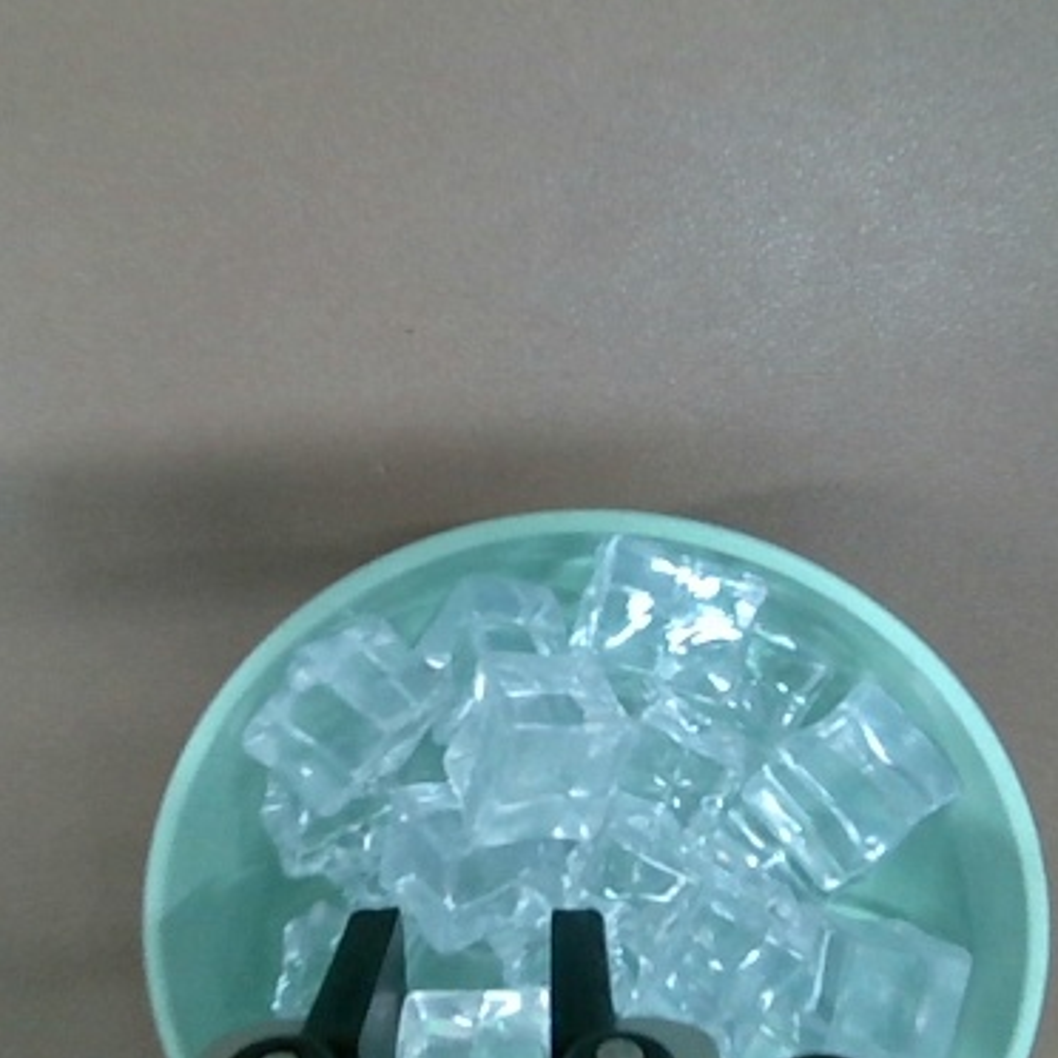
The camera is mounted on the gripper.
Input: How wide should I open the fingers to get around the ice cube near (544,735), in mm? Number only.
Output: 27
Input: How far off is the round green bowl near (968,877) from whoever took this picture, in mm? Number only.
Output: 169
